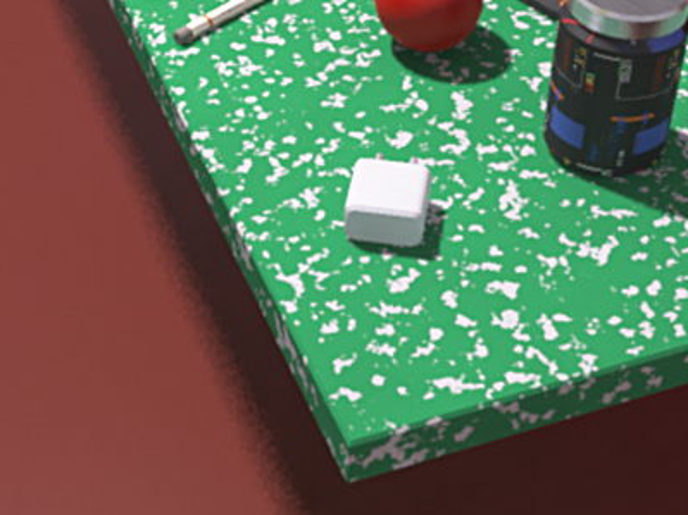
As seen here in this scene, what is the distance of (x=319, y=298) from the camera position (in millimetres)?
780

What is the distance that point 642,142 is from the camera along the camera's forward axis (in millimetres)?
835

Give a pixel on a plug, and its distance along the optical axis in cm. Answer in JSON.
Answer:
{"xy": [387, 202], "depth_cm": 79.8}

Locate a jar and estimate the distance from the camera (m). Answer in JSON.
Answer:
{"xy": [616, 64], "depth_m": 0.798}

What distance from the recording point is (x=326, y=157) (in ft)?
2.832

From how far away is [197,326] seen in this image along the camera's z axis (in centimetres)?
170.6

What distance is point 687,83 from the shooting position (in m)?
0.923

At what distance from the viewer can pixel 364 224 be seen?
0.802 meters
